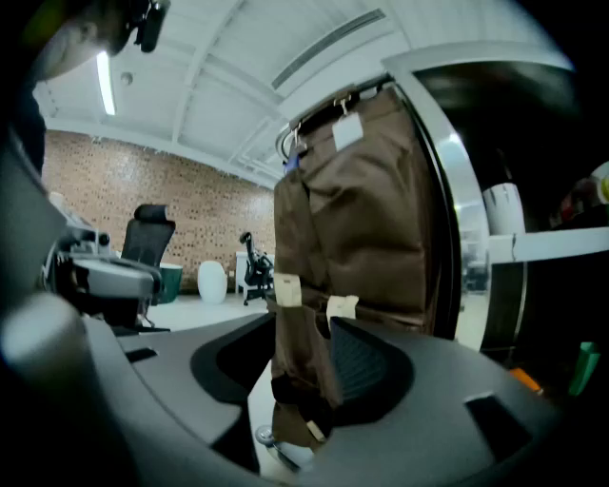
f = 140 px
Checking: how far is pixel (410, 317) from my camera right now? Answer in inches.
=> 4.5 inches
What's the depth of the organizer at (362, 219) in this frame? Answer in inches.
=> 4.9 inches
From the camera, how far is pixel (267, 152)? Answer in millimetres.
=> 2551 millimetres
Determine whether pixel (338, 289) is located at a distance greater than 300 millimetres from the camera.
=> no
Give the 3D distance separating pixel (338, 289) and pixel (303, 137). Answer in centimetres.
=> 28.5 centimetres
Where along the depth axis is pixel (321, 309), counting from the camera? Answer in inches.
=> 7.4 inches
